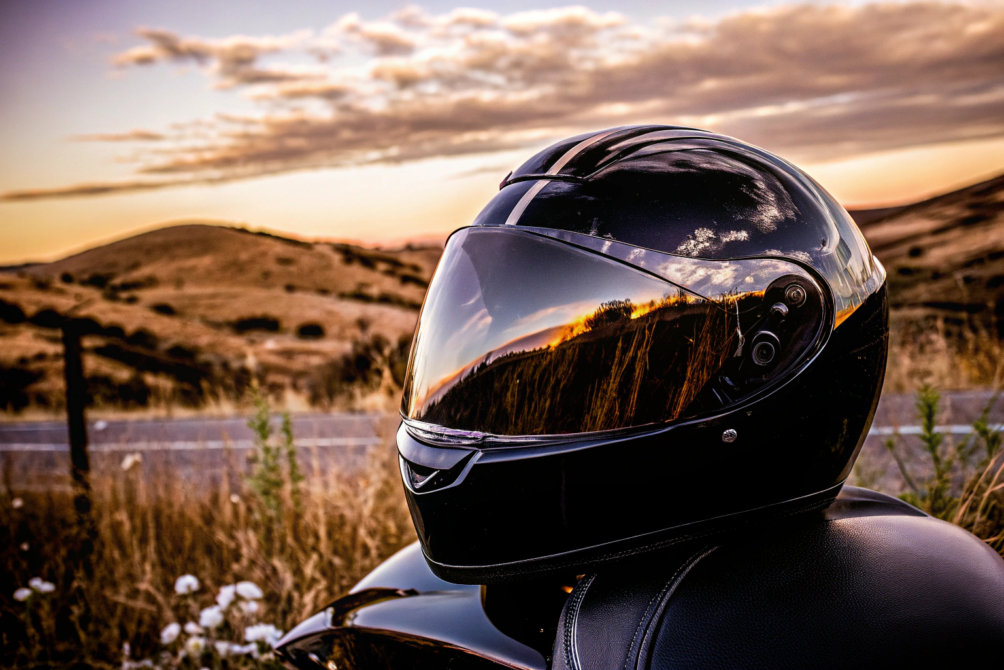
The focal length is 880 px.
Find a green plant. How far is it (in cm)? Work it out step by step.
Location: (272, 461)
Endpoints: (256, 386), (281, 519)
Size in the image = √((281 − 256)² + (519 − 386)²) = 135 px
Actual size ≈ 43.2 cm
Distance = focal length × actual size / size in the image = 880 × 43.2 / 135 = 281.6 cm
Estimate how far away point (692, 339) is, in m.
1.26
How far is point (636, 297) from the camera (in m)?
1.27
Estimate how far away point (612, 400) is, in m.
1.27
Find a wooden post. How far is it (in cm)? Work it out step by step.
Location: (78, 439)
Endpoints: (70, 318), (88, 576)
Size in the image = √((88 − 70)² + (576 − 318)²) = 259 px
Actual size ≈ 101.9 cm
Distance = focal length × actual size / size in the image = 880 × 101.9 / 259 = 346.2 cm
